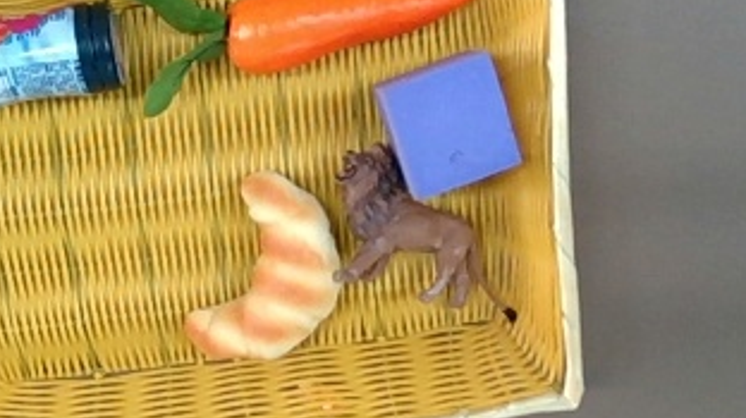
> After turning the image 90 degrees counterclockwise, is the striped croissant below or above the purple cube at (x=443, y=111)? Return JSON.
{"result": "below"}
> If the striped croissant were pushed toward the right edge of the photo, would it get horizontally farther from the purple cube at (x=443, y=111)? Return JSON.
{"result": "no"}
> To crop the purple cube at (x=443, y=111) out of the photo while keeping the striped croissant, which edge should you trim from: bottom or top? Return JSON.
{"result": "top"}
